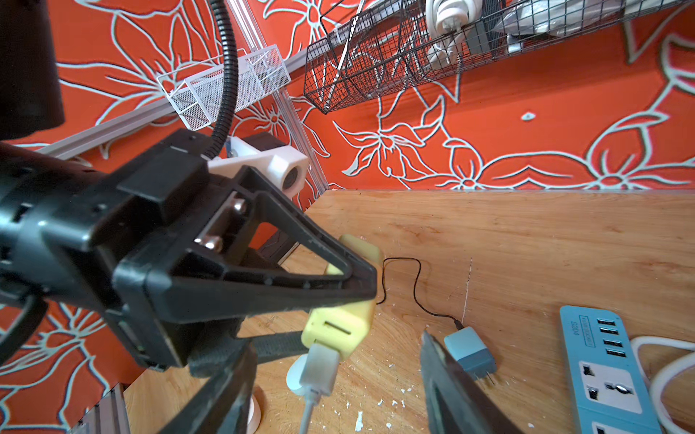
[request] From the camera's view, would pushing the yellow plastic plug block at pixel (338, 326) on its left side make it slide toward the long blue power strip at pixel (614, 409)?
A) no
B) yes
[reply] B
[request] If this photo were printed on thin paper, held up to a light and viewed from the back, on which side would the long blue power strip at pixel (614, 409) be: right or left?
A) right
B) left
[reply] B
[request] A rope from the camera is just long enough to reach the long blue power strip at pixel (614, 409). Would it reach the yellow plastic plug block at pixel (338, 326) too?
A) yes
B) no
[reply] A
